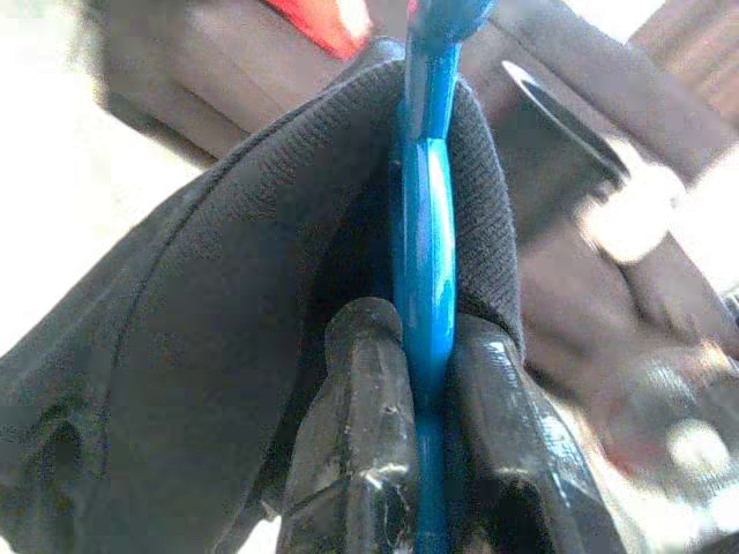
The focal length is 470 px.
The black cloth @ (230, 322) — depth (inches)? 4.1 in
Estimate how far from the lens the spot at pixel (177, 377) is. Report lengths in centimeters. 11.0 cm
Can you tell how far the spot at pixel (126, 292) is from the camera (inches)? 4.1 in
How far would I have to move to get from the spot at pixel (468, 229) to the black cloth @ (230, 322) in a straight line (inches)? 2.2 in
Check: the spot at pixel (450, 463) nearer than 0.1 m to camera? yes
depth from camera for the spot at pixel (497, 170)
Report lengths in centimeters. 8.7 cm
